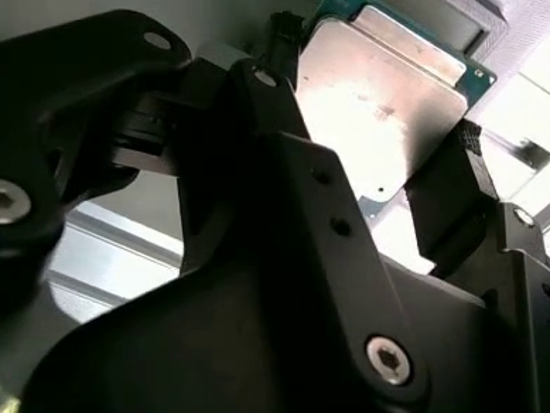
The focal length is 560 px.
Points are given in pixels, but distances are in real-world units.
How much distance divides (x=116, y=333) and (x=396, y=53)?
0.100 meters

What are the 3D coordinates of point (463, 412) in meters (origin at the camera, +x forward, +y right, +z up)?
(0.076, 0.027, -0.029)

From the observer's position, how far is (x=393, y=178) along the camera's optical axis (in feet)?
0.519

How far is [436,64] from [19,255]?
0.357ft

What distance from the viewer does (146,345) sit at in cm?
6.5

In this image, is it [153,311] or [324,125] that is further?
[324,125]

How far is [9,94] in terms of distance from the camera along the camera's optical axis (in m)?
0.082

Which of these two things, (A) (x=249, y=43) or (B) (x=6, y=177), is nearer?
(B) (x=6, y=177)

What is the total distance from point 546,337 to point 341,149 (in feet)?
0.259

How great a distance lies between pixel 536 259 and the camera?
0.113 metres

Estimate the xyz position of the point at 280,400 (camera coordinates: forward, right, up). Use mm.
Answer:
(67, 1, -23)

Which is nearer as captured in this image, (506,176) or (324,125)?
(324,125)

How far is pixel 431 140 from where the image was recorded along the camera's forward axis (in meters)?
0.150

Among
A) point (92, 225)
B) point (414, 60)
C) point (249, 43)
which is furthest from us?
point (92, 225)

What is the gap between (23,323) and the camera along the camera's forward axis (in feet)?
0.224

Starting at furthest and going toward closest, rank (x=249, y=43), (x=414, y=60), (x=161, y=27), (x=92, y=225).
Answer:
1. (x=92, y=225)
2. (x=249, y=43)
3. (x=414, y=60)
4. (x=161, y=27)

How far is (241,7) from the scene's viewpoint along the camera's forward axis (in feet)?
0.539

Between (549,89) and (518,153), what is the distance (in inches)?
1.03

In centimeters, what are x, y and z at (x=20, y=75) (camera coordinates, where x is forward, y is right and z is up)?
(8.6, -3.7, 1.9)

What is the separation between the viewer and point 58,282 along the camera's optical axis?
25.8cm

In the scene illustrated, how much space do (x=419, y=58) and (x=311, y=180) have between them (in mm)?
64

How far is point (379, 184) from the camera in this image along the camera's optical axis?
159 millimetres

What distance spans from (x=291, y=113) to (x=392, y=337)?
0.177ft
